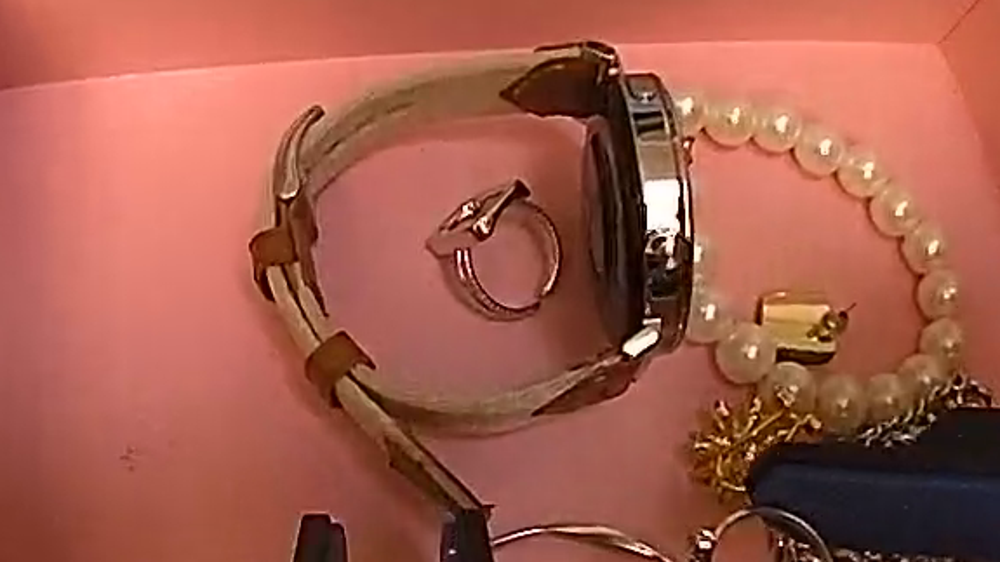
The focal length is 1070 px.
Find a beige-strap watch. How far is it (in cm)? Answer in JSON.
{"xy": [639, 185], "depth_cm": 13.6}
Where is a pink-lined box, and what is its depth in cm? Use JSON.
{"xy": [87, 444], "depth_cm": 14.9}
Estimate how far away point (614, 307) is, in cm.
14.7
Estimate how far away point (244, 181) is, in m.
0.170
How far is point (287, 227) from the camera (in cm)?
14.9
